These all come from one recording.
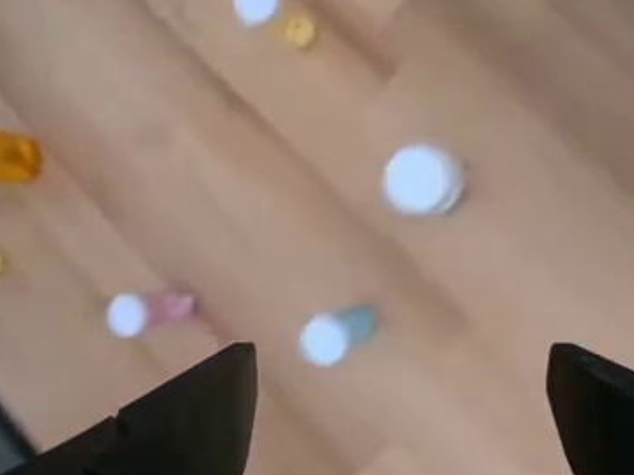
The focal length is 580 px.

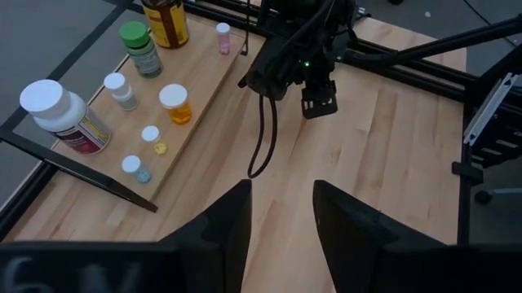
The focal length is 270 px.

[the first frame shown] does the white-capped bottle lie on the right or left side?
Right.
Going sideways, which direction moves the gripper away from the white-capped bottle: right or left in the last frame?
Right.
